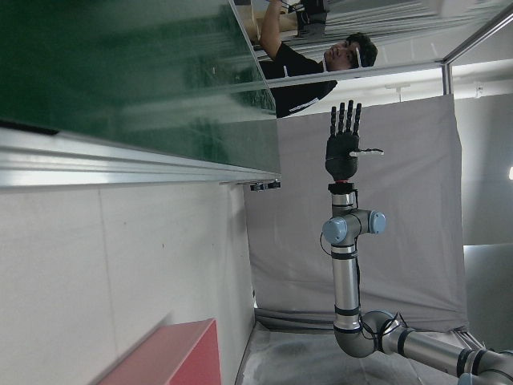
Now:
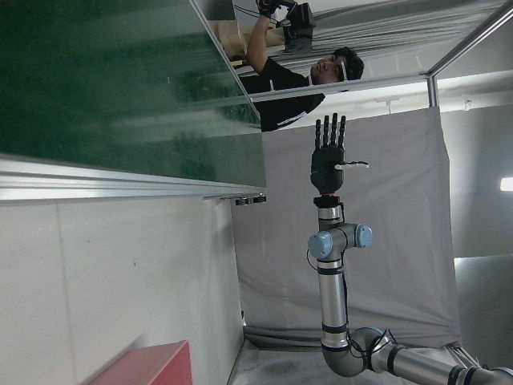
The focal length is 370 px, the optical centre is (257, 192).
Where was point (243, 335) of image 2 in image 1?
[254, 317]
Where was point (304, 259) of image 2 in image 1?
[316, 244]
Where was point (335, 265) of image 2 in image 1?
[349, 250]
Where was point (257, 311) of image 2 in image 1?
[268, 294]
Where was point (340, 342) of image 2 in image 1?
[352, 325]
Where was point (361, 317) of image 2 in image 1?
[370, 301]
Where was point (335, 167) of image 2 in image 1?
[350, 154]
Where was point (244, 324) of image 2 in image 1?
[256, 306]
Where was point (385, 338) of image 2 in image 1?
[396, 322]
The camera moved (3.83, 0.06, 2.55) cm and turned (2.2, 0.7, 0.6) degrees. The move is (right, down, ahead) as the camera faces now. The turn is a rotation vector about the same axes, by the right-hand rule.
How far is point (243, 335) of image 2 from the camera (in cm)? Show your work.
In image 1: (254, 317)
Lens distortion: small
With the camera's turn undone = (254, 317) rotated by (-2.2, -0.7, -0.6) degrees = (251, 333)
Shift in x = 251 - 243 = 8 px, too small to triangulate
Depth by eye ~ 168.6 cm
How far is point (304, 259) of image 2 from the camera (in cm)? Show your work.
In image 1: (316, 244)
Lens distortion: small
With the camera's turn undone = (316, 244) rotated by (-2.2, -0.7, -0.6) degrees = (312, 258)
Shift in x = 312 - 304 = 8 px, too small to triangulate
Depth by eye ~ 166.9 cm
